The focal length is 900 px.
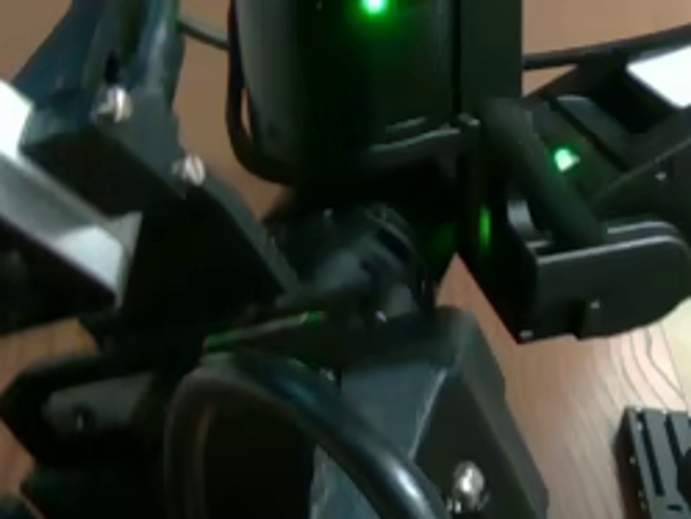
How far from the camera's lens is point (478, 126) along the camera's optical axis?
0.786 feet

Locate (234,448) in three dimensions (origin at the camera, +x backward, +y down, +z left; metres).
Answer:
(-0.180, 0.037, 0.021)

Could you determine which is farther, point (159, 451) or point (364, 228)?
point (364, 228)

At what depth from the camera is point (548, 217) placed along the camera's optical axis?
23.9 cm

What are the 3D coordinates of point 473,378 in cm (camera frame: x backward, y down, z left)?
(-14.7, 2.0, -2.1)

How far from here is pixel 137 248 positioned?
0.189 m

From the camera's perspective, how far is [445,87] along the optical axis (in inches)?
8.89

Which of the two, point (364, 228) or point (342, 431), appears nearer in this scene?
point (342, 431)

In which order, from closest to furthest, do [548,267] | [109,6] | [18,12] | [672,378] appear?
[109,6], [548,267], [672,378], [18,12]

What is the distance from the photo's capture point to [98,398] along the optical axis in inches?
8.23

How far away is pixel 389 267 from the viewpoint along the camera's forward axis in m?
0.227

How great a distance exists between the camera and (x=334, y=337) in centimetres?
17.3

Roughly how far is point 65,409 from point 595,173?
14.9cm

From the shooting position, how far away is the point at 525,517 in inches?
6.03

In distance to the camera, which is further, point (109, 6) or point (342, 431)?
point (109, 6)

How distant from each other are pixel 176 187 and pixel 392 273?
0.238 feet

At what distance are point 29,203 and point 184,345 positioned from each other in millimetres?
61

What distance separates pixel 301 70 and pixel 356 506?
0.381 feet

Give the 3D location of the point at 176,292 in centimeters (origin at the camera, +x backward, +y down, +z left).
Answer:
(-20.2, 0.7, 3.5)

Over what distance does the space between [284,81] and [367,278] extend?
52 millimetres

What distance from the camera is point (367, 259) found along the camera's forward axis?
22.5cm

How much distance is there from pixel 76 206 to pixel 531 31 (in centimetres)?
76.1

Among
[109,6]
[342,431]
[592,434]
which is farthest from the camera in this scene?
[592,434]
